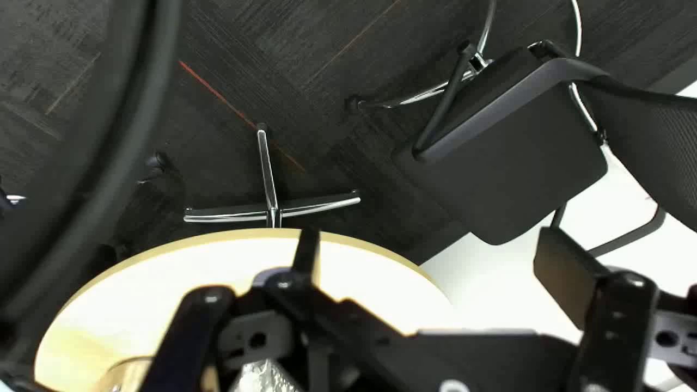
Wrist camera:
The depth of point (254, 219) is 4.8 ft.
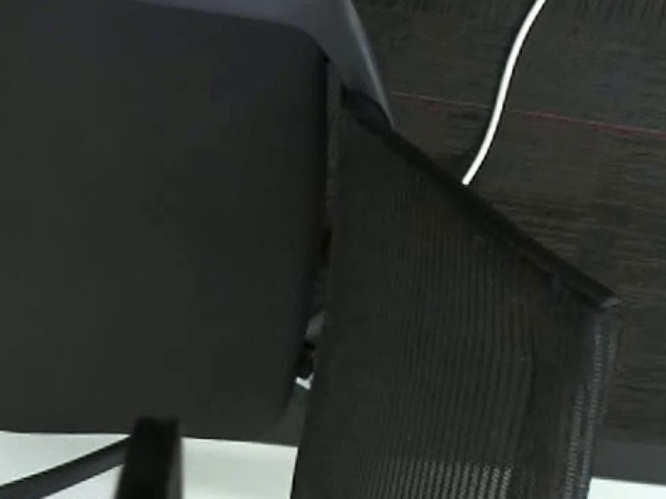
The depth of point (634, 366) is 5.5 ft.
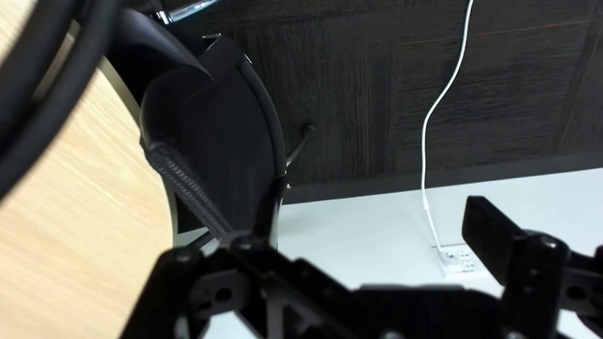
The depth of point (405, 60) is 3.8 ft.
